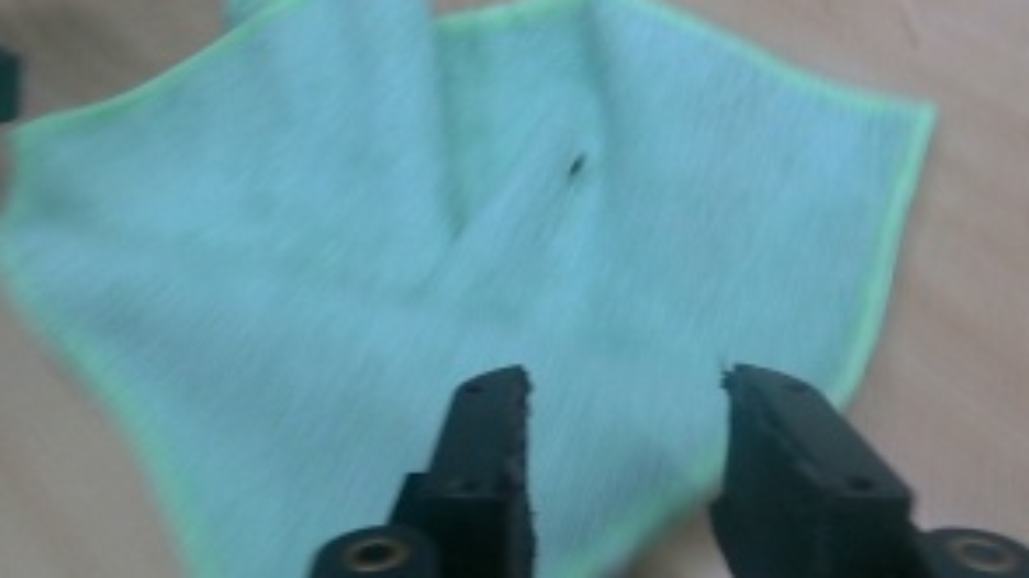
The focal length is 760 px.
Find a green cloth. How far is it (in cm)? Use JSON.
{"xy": [407, 201], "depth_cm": 21.2}
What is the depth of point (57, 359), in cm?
21.1
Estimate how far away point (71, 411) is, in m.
0.202
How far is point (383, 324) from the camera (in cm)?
19.6
